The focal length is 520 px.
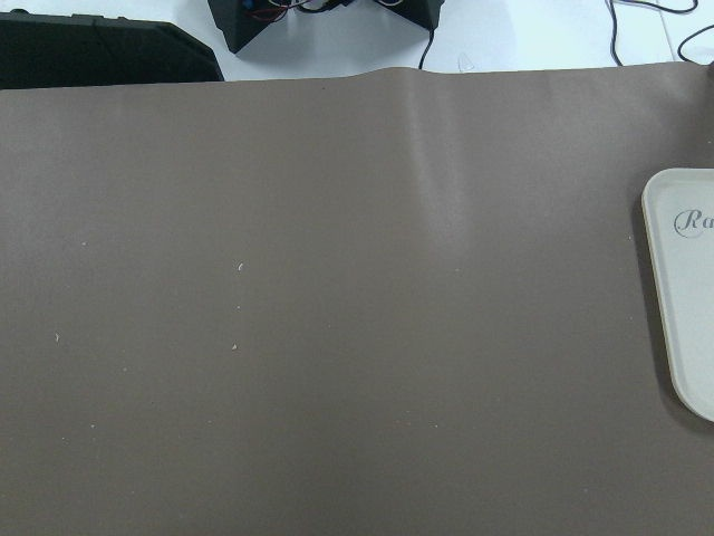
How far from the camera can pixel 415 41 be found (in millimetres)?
671

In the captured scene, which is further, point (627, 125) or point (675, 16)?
point (675, 16)

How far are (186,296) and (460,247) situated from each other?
244 millimetres

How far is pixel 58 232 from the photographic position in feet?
1.567

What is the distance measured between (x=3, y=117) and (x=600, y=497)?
0.645 meters

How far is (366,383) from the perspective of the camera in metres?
0.422

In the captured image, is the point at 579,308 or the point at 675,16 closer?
the point at 579,308

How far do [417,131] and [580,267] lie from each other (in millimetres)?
196

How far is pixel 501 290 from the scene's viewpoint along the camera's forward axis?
1.461 feet

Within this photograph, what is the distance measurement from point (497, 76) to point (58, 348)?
0.480 meters

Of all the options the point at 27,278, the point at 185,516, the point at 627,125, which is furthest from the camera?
the point at 627,125

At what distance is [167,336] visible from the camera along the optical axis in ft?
1.446

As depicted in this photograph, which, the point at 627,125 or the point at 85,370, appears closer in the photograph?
the point at 85,370

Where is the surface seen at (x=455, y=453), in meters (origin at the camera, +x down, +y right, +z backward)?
(0.141, 0.076, -0.402)

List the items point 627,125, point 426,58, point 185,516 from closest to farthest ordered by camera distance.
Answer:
point 185,516 → point 627,125 → point 426,58

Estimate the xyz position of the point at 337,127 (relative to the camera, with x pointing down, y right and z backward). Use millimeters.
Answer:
(-140, -20, -507)

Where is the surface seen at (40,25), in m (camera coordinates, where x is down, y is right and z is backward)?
(-0.242, -0.312, -0.508)

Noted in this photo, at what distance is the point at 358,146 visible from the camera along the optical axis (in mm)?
499

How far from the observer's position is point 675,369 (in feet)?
1.362

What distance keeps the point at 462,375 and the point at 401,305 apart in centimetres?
7.7

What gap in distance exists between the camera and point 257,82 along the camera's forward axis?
0.528 m

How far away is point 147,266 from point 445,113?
12.41 inches

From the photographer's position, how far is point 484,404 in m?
0.413
